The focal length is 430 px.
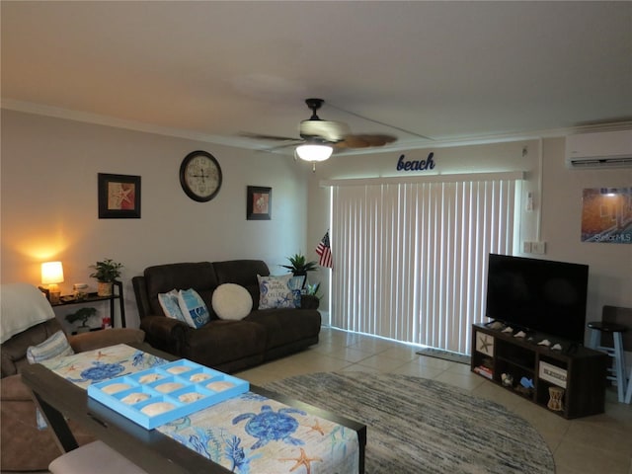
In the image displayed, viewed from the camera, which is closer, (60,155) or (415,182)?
(60,155)

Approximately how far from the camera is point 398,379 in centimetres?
423

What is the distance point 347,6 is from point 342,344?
4233mm

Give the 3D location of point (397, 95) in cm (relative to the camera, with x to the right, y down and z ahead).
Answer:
(61, -106, 325)

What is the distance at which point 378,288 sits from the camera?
18.8ft

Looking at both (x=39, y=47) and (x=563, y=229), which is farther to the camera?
(x=563, y=229)

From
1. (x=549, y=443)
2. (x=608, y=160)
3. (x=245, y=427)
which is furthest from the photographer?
(x=608, y=160)

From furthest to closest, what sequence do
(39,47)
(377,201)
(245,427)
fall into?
(377,201)
(39,47)
(245,427)

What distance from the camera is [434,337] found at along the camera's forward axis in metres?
5.24

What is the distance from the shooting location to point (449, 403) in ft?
12.1

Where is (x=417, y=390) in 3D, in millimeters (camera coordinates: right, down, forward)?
(926, 1404, 3965)

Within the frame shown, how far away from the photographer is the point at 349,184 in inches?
233

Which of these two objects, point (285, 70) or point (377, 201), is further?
point (377, 201)

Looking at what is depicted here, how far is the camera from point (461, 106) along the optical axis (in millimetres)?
3553

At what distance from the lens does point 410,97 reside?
130 inches

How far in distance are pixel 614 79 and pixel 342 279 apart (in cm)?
399

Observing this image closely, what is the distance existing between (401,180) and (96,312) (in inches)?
146

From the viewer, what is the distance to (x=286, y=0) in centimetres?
184

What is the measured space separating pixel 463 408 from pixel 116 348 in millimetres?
2769

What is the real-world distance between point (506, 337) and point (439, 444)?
59.1 inches

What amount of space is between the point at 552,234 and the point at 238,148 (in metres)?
3.76

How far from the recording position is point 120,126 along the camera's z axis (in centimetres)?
439

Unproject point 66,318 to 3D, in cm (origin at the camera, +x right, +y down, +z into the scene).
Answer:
(-232, 76, 403)
